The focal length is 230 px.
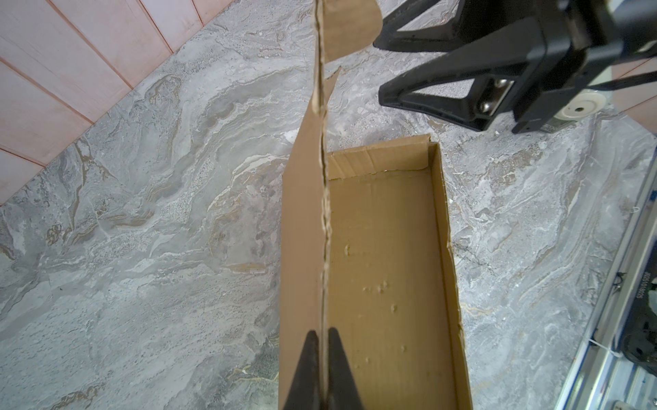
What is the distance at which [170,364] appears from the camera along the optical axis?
0.27 metres

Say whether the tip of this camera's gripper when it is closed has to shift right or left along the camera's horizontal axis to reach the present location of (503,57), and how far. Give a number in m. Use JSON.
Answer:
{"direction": "right", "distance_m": 0.093}

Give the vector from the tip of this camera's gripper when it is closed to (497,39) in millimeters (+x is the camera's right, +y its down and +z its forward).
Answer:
(91, -134, 24)

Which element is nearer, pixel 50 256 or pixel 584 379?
pixel 50 256

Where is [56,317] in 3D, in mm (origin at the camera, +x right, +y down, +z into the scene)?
(-308, 116, 267)

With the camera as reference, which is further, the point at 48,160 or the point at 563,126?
the point at 563,126

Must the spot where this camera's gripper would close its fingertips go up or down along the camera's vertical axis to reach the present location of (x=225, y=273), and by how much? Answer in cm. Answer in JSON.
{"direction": "down", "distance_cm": 2.3}

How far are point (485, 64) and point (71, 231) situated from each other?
439mm

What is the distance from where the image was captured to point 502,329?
315 mm

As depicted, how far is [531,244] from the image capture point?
13.46 inches

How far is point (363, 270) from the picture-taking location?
31.0cm

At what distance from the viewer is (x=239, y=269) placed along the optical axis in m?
0.30

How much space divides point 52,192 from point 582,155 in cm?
78.0

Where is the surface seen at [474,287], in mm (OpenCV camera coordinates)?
(214, 100, 321)

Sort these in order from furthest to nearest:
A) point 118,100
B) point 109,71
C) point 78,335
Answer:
point 118,100, point 109,71, point 78,335

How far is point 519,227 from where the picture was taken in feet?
1.13

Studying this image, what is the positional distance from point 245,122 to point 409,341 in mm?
356

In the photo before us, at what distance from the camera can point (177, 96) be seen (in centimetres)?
33.0

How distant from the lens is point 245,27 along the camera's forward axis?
1.189ft

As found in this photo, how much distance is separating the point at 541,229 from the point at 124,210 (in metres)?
0.59

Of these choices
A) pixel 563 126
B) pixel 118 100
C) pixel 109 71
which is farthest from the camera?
pixel 563 126

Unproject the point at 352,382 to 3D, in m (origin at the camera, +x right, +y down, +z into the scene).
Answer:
(0.009, 0.046, 0.067)

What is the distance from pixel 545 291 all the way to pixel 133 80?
2.144ft

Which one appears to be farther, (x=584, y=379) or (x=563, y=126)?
(x=563, y=126)

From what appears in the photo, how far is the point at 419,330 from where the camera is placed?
0.965 ft

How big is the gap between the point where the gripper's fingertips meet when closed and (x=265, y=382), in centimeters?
23.8
